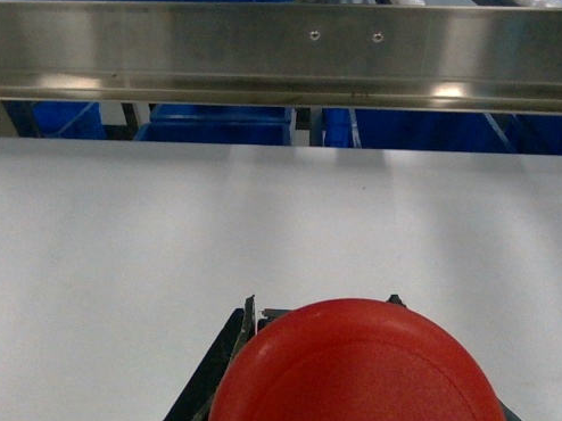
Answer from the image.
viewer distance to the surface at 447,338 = 6.6 centimeters
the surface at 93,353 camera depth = 37.1 centimeters
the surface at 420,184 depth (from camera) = 51.0 centimeters
